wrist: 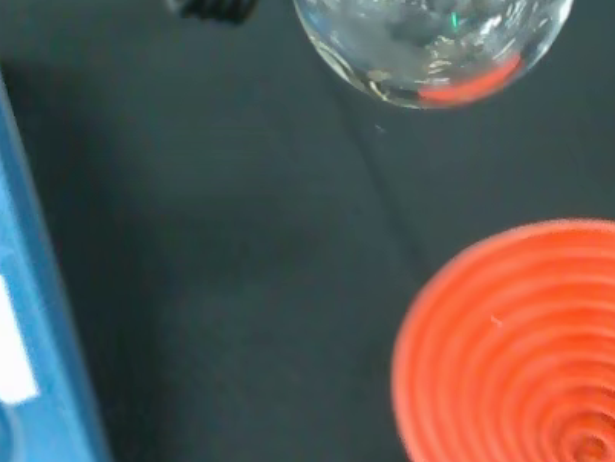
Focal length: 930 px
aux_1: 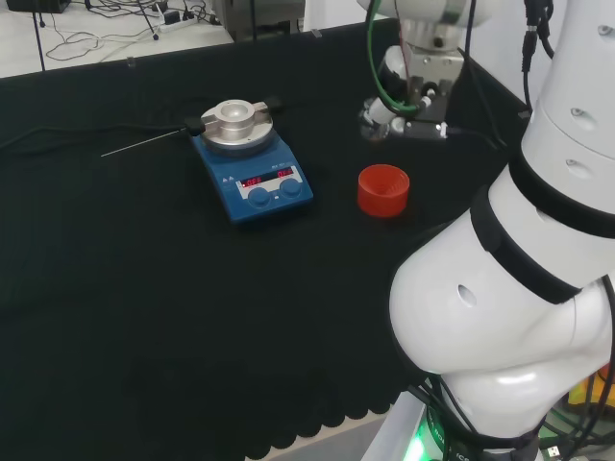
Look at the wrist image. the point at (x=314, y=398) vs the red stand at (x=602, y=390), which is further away The point at (x=314, y=398).
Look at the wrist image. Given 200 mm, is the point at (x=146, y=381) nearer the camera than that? No.
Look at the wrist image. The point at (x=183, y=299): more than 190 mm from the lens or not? Yes.
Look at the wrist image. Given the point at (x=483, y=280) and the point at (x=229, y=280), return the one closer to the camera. The point at (x=483, y=280).
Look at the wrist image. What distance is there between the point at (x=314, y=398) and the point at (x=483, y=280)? ~73 mm.
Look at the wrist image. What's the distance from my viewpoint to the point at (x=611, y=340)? ~254 mm.
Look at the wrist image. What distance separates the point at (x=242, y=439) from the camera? ~292 mm.
